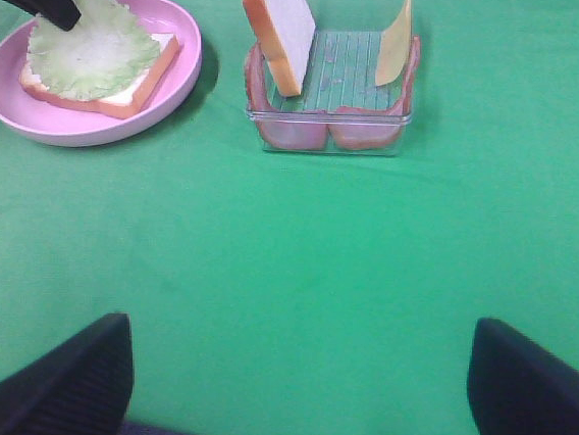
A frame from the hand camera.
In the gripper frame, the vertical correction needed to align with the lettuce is 3.9 cm up.
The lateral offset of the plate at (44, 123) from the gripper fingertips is 23.2 cm to the left.
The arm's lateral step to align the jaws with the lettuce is 18.9 cm to the left.
